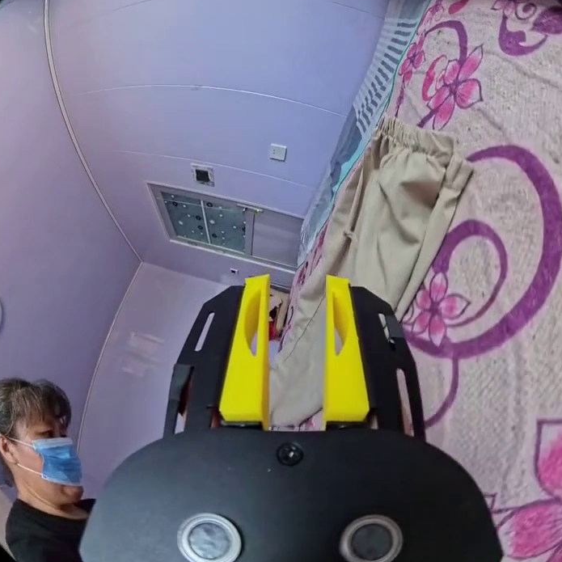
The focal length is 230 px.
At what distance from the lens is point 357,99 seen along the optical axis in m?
0.69

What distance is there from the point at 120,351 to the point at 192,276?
1.33 m

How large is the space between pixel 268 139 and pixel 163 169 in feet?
2.65

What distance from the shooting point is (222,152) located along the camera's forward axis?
3.879 feet

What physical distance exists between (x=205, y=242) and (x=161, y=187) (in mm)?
712

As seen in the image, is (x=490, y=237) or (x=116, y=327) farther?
(x=116, y=327)

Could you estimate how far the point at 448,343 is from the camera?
14.5 centimetres

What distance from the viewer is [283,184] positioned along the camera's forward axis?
1.31 meters

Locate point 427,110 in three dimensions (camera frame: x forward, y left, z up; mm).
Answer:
(219, -197, 235)

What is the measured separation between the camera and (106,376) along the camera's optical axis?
2159 mm

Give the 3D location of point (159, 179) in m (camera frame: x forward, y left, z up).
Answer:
(1.462, 0.904, 0.737)

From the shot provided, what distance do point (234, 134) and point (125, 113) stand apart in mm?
733

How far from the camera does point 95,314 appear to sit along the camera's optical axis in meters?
2.10

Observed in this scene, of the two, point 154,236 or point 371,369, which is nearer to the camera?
point 371,369

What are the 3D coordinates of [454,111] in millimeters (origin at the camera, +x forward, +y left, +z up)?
(163, -187, 187)

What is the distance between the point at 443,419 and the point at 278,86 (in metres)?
1.18

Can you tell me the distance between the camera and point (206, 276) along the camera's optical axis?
108.83 inches

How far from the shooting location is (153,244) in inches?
93.73

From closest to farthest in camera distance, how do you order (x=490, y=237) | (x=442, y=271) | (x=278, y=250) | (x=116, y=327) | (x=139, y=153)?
1. (x=490, y=237)
2. (x=442, y=271)
3. (x=139, y=153)
4. (x=278, y=250)
5. (x=116, y=327)

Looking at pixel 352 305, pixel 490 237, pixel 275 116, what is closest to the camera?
pixel 352 305

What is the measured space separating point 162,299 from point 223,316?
9.859 feet

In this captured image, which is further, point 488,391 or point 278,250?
point 278,250

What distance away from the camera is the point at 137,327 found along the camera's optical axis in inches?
98.32
